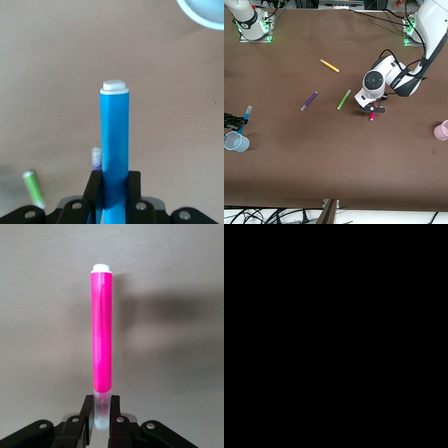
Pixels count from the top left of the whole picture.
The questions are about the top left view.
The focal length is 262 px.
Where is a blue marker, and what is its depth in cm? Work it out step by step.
Position in the image: (114, 137)
Endpoints: (102, 166), (129, 166)
Apparent size = 129 − 102 = 27 px
True size ≈ 1.5 cm
Depth = focal length × true size ÷ apparent size = 262 × 1.5 ÷ 27 = 14.6 cm
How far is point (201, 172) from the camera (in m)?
0.45
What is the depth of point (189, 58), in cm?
33.8
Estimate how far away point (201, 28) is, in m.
0.31
